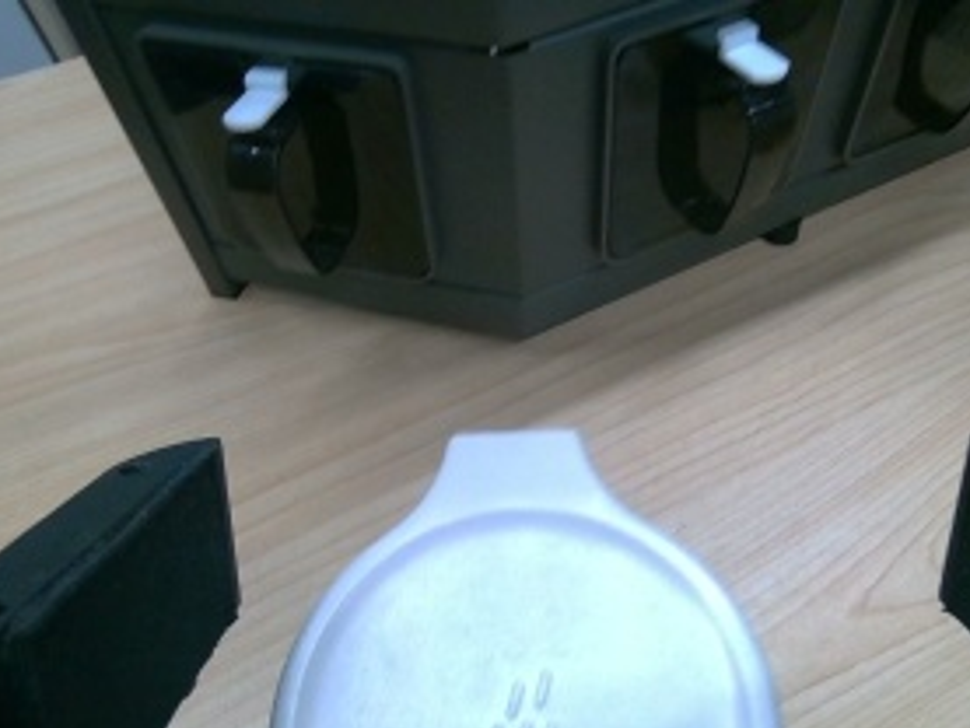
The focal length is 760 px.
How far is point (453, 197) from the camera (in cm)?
22.3
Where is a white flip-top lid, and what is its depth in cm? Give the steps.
Pixel: (527, 694)
Endpoints: (302, 635), (747, 635)
Apparent size = 747 - 302 = 445 px
True size: about 5.2 cm
Distance = focal length * true size / apparent size = 760 * 5.2 / 445 = 8.9 cm
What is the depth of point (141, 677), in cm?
7.1
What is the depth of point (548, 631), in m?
0.088
